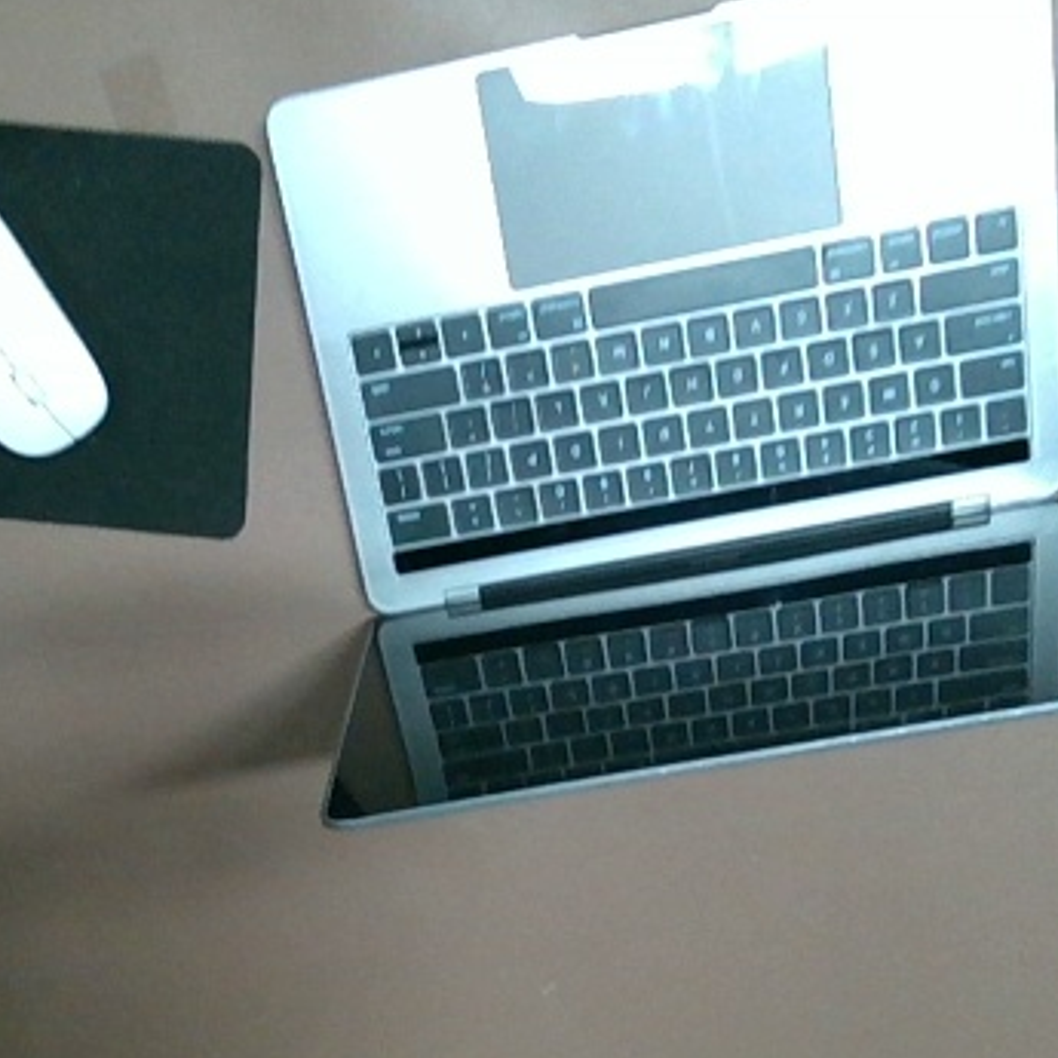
What is the real-world size of the silver-grey laptop at [679, 295] at its longest (meters)?
Answer:
0.303 m or so.
Confirm or deny: the silver-grey laptop at [679, 295] is wider than 0.51 m.
Answer:
Nope.
